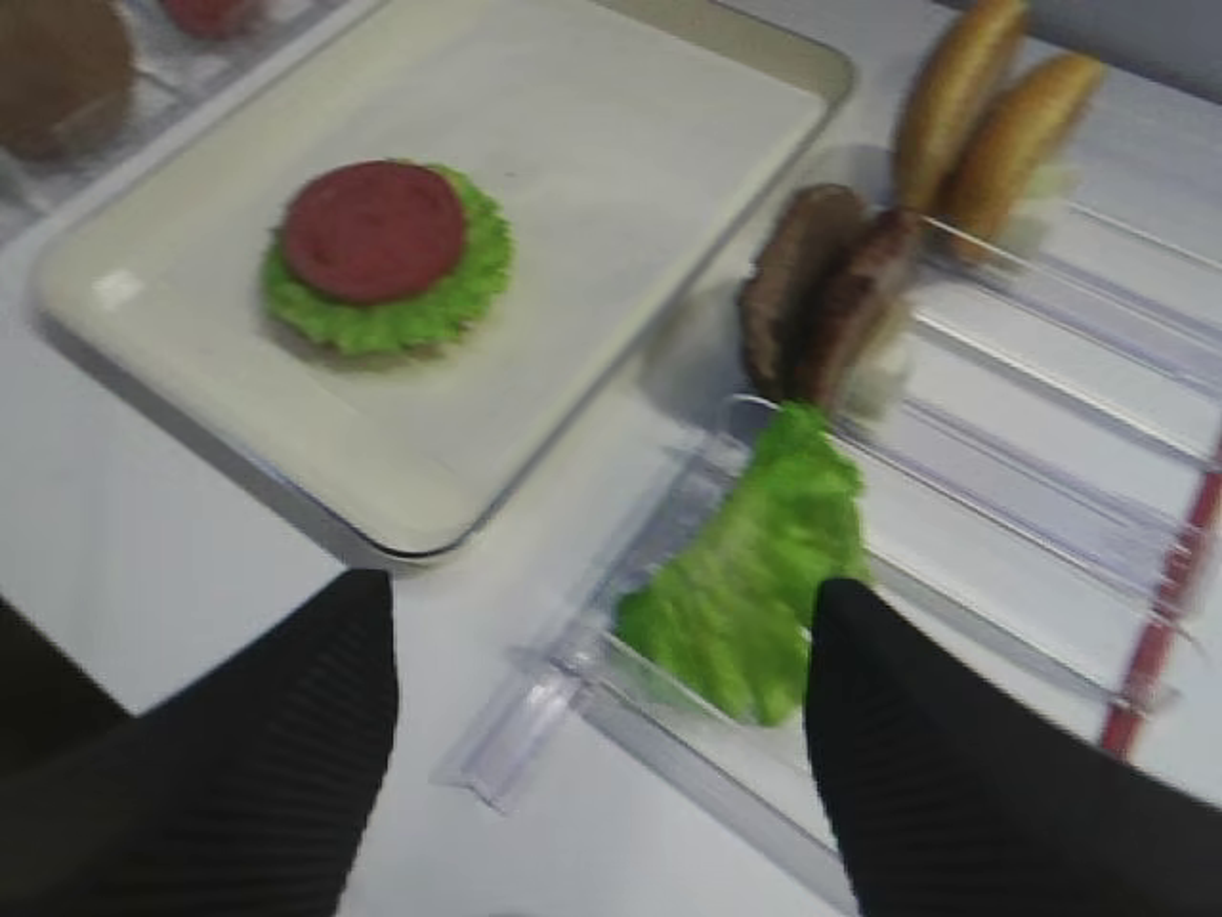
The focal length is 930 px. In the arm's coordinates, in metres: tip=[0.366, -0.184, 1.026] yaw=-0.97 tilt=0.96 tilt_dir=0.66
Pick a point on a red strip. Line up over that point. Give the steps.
Red strip: pixel (1180, 568)
Going straight down, the gripper lands at: (664, 878)
Gap right in the image ≈ 0.202 m
Gap up in the image ≈ 0.109 m
Image right, in the arm's axes = (cos(yaw), sin(yaw)) = (cos(-0.97), sin(-0.97)) = (0.565, -0.825)
Image up, in the arm's axes = (-sin(yaw), cos(yaw)) = (0.825, 0.565)
Move = gap right × image right + gap up × image up = 0.202 × (0.565, -0.825) + 0.109 × (0.825, 0.565) = (0.204, -0.105) m
New position = tip + move = (0.366, -0.184) + (0.204, -0.105) = (0.570, -0.289) m
Distance to move = √(0.204² + (-0.105)²) = 0.229 m
Lined up already (within 0.02 m)? 0.229 ≥ 0.02, so no
